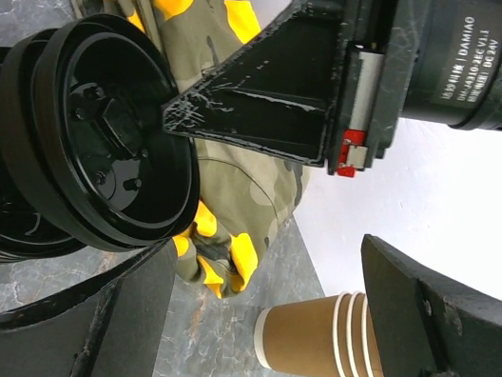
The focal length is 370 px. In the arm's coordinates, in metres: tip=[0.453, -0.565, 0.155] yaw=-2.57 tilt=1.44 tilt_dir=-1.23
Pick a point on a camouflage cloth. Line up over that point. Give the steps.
Camouflage cloth: pixel (200, 18)
Going straight down, the gripper lands at: (59, 284)
Offset right in the image ≈ 0.034 m
Offset up in the image ≈ 0.219 m
Image right, in the arm's axes = (cos(yaw), sin(yaw)) = (cos(-2.57), sin(-2.57)) = (-0.841, -0.541)
Image up, in the arm's axes = (-sin(yaw), cos(yaw)) = (0.541, -0.841)
Move = offset right × image right + offset up × image up = 0.034 × (-0.841, -0.541) + 0.219 × (0.541, -0.841) = (0.090, -0.203) m
Target = tip + move = (0.453, -0.565) + (0.090, -0.203) = (0.543, -0.768) m
Distance to move = √(0.090² + (-0.203)²) = 0.222 m
Lined up before moving (within 0.02 m)? 0.222 ≥ 0.02, so no
